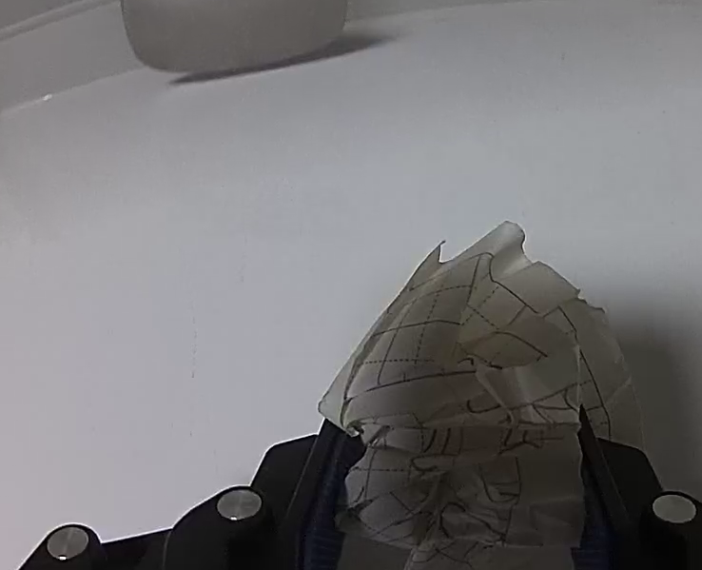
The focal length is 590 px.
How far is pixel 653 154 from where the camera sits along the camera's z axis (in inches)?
8.22

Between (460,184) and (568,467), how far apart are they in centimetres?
13.3

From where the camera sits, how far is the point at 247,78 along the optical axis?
0.858 feet

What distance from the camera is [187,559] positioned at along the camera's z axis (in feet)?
0.23

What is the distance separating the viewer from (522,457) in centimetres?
9.3

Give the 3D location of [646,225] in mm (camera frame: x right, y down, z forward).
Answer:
(104, -21, 186)

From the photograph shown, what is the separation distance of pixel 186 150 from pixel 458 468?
183mm

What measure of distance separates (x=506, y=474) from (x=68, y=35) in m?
0.28

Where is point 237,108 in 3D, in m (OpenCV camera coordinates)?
(-0.052, -0.077, 0.247)

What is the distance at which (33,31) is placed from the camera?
248 mm

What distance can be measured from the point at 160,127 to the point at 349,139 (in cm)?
8.8

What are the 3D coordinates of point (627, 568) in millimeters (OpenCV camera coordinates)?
(35, 39, 66)

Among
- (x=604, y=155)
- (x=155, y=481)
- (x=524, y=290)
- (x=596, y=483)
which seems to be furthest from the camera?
(x=604, y=155)

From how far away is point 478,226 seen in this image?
19.2cm

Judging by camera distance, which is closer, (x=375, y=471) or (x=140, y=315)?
(x=375, y=471)

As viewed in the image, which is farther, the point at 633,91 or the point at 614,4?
the point at 614,4

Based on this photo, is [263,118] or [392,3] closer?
[263,118]

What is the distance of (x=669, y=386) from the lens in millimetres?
148

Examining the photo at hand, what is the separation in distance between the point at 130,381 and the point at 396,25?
21.9cm

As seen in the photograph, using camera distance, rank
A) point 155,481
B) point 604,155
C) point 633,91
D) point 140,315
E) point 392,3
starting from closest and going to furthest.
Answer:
point 155,481
point 140,315
point 604,155
point 633,91
point 392,3

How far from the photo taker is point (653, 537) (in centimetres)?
6.9

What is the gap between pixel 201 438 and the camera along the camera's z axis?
155 millimetres

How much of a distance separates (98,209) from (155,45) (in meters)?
0.07
